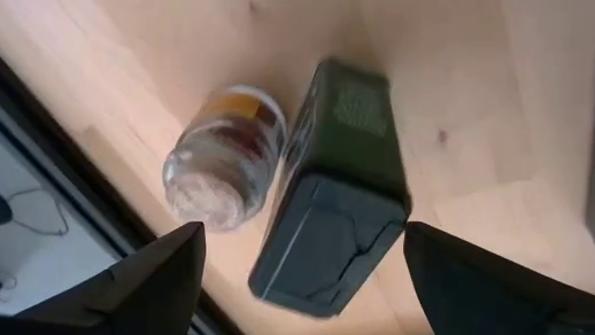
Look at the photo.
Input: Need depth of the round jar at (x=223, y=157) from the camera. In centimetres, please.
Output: 12.7
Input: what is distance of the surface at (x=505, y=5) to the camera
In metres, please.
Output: 0.136
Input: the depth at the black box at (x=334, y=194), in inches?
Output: 3.6
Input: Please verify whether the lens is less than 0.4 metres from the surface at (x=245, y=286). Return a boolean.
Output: true
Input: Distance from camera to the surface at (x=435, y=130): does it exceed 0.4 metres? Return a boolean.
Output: false
